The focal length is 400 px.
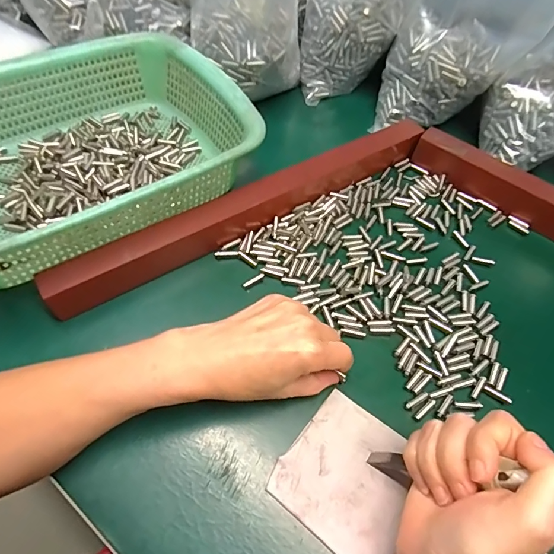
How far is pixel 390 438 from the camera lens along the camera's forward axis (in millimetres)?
290

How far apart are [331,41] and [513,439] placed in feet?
1.459

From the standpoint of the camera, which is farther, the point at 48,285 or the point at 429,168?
the point at 429,168

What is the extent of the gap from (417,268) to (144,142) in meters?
0.305

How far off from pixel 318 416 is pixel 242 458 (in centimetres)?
6.2

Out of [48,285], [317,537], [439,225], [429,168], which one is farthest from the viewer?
[429,168]

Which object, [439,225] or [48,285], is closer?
[48,285]

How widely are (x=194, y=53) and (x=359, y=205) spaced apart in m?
0.228

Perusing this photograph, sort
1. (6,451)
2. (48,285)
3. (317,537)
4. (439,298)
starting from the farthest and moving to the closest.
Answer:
(439,298)
(48,285)
(317,537)
(6,451)

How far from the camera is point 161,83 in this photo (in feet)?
1.483

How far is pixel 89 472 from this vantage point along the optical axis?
10.52 inches

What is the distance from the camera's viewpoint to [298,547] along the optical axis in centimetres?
25.4

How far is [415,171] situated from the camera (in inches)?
17.75

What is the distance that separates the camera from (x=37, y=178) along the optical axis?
1.252 ft

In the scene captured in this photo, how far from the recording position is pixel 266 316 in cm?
27.2

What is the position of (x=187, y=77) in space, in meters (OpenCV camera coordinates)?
(-0.095, -0.212, 0.428)

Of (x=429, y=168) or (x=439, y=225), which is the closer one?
(x=439, y=225)

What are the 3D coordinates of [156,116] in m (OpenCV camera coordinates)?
(-0.136, -0.181, 0.455)

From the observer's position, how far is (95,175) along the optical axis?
0.379 meters

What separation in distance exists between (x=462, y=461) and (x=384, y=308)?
0.151 meters

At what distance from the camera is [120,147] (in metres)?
0.400

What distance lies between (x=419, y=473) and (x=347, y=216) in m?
0.243

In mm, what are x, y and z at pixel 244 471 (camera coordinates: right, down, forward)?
(-23, 133, 276)
